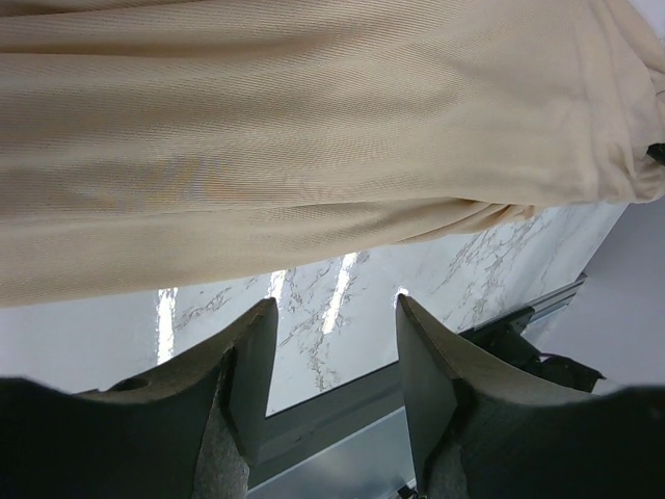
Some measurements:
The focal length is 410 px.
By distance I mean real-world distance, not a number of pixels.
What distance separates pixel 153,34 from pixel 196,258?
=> 111 mm.
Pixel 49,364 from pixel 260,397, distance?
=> 153 mm.
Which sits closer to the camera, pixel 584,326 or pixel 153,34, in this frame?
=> Pixel 153,34.
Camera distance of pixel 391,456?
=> 675 mm.
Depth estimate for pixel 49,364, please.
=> 204 mm.
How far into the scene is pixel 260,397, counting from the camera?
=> 116 mm.
